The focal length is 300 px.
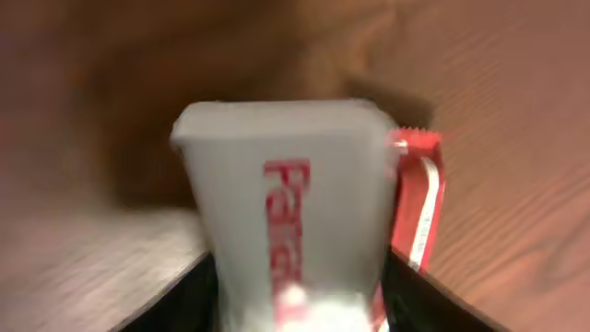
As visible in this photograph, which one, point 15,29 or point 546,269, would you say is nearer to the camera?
point 15,29

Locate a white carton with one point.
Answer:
[287, 203]

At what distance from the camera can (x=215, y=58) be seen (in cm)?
10.8

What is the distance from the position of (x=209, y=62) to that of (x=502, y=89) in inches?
6.30

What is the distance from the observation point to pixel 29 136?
9.3cm

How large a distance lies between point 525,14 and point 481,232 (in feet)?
0.421

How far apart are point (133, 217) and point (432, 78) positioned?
0.483 feet

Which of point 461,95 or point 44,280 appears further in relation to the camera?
point 461,95

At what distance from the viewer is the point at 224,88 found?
4.39 inches

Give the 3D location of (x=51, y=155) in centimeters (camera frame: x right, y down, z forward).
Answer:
(-7.8, -0.3, 9.6)

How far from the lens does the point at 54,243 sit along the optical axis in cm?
10.2

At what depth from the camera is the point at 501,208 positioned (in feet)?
0.629

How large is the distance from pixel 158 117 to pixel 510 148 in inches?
7.72

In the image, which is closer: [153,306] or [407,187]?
[153,306]

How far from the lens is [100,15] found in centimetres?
9.3

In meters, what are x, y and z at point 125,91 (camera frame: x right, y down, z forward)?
(-0.056, -0.025, 0.100)

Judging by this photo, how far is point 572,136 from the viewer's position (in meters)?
0.201

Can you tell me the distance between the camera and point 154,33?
0.325 ft
